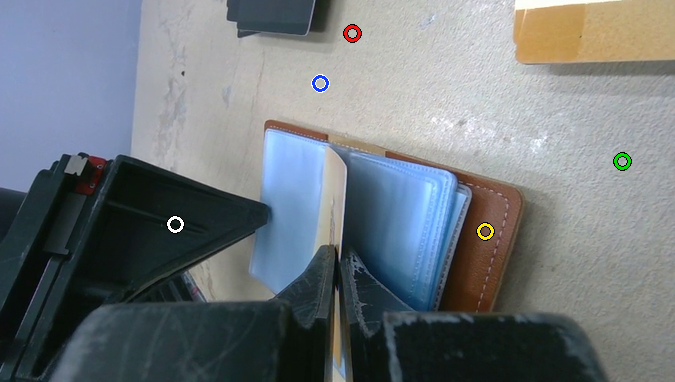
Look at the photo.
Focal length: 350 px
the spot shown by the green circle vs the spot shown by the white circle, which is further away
spot shown by the white circle
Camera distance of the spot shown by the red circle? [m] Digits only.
0.167
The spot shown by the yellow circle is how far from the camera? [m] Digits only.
0.110
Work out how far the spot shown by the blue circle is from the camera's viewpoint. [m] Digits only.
0.185
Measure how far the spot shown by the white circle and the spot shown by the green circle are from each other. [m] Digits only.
0.183
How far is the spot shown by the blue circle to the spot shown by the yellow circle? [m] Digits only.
0.119
